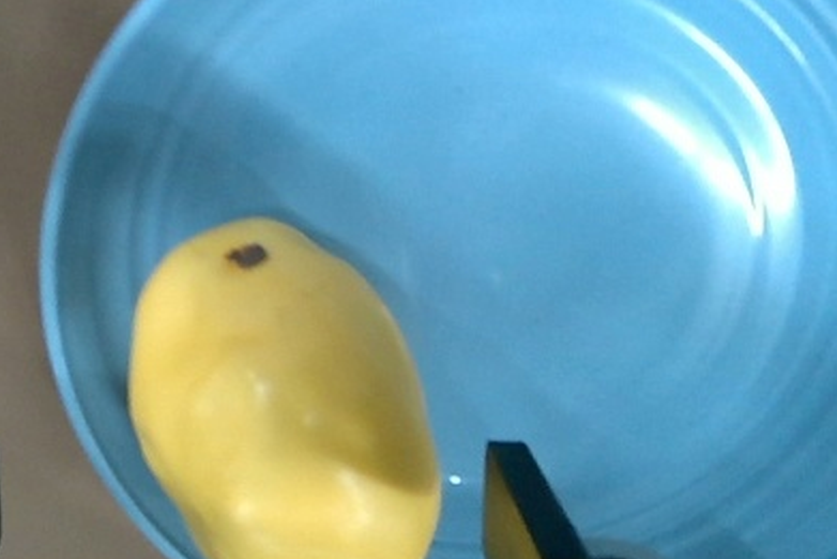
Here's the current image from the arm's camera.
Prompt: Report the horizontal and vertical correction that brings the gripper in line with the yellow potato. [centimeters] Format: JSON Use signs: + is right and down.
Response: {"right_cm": 0.8, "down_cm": -1.7}

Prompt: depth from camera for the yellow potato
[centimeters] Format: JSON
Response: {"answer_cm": 14.1}

